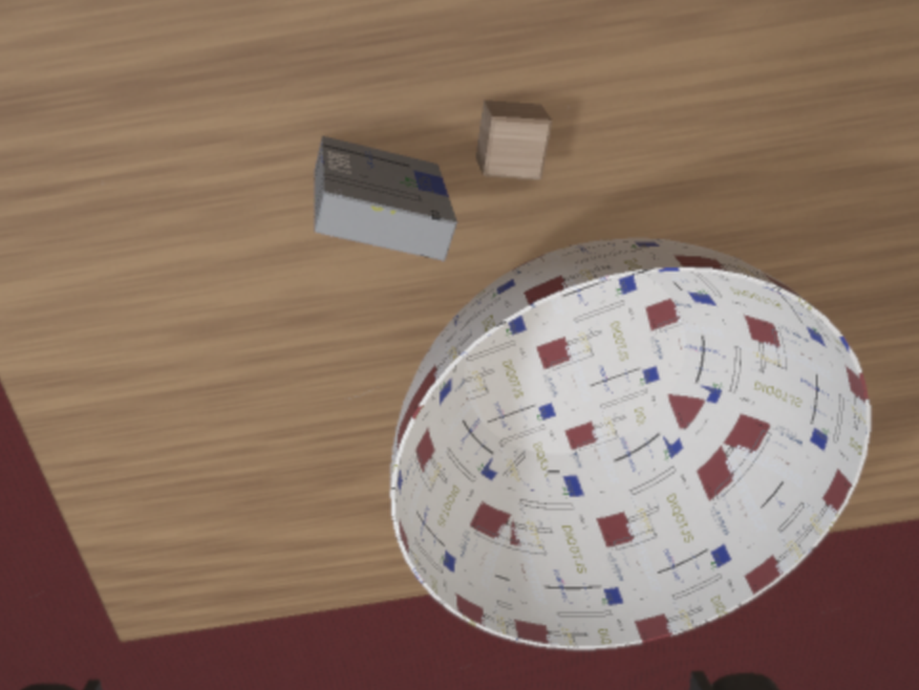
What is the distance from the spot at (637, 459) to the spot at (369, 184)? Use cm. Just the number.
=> 21.8
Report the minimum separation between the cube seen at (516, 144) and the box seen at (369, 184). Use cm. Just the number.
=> 1.6
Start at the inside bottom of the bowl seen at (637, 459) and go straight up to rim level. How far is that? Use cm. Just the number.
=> 9.7
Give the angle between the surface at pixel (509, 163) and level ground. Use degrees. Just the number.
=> 0
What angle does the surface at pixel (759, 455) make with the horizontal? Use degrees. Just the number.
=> 66
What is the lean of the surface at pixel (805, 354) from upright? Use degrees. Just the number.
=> 19
